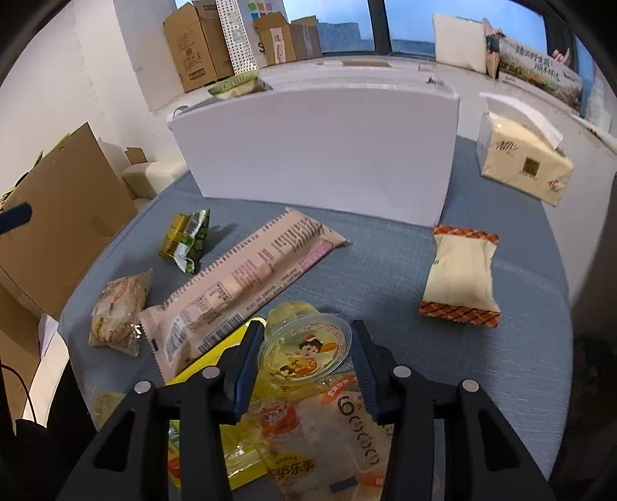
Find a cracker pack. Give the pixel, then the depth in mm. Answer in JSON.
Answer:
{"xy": [339, 435], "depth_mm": 90}

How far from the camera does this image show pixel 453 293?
0.431ft

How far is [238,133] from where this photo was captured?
0.185 metres

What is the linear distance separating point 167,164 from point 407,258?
3.091 feet

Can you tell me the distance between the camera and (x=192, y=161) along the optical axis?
23.7 centimetres

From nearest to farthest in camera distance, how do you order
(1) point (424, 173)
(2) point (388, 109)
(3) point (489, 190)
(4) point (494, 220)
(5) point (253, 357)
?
1. (5) point (253, 357)
2. (2) point (388, 109)
3. (1) point (424, 173)
4. (4) point (494, 220)
5. (3) point (489, 190)

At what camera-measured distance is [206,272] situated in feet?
0.537

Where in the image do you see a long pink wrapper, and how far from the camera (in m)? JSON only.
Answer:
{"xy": [246, 281], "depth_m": 0.157}

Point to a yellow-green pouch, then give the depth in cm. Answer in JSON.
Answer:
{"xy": [185, 239], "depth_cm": 19.6}

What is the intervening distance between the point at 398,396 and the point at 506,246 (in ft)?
0.634

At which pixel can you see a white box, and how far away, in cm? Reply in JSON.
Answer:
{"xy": [319, 150], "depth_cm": 17.4}

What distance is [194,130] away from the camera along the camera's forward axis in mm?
198

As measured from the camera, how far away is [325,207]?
223 millimetres

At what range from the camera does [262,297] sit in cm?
16.7

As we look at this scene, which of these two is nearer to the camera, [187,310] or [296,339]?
[296,339]

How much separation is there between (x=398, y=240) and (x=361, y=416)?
0.139 m

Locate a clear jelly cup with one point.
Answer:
(304, 347)

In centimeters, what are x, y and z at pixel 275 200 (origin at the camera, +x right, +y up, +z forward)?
(-3.1, 7.0, 24.2)

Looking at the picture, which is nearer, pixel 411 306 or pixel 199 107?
pixel 411 306

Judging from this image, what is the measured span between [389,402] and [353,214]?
0.177 m

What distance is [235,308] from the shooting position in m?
0.158

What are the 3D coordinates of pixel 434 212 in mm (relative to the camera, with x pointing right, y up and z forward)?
(109, 45, 174)

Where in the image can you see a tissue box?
(520, 162)
